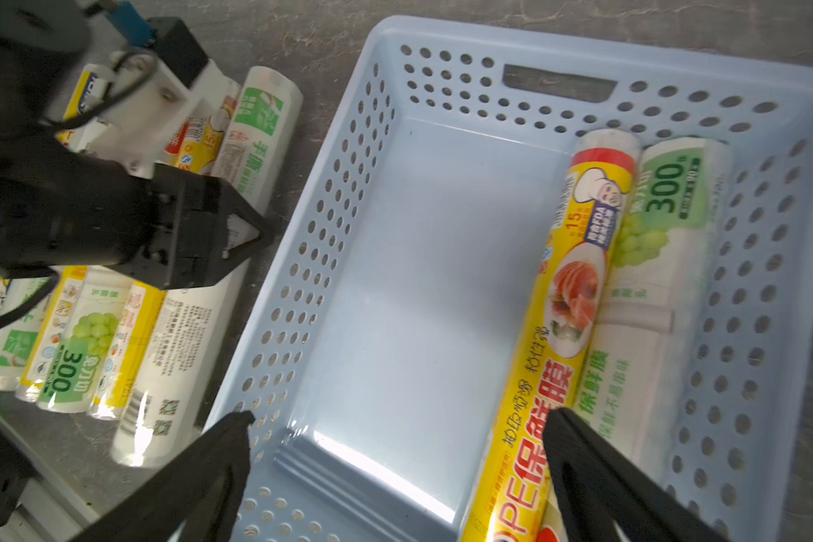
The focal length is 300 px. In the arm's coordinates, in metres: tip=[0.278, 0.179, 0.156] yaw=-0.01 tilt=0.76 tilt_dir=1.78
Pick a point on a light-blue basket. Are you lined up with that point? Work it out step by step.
Light-blue basket: pixel (366, 373)
Going straight down, the gripper lands at: (434, 387)
Error right in the picture ≈ -0.054 m
Error up in the picture ≈ 0.008 m
Picture right, in the arm's axes = (cos(yaw), sin(yaw)) = (cos(-0.01), sin(-0.01)) = (1.000, -0.010)
Picture up, in the arm's axes = (-sin(yaw), cos(yaw)) = (0.010, 1.000)
Move = error right × picture right + error up × picture up = -0.054 × (1.000, -0.010) + 0.008 × (0.010, 1.000) = (-0.054, 0.009) m
New position = tip + move = (0.278, 0.179) + (-0.054, 0.009) = (0.224, 0.188) m
Length of the move = √((-0.054)² + 0.009²) = 0.055 m
Lined up (within 0.02 m)? 0.055 ≥ 0.02, so no
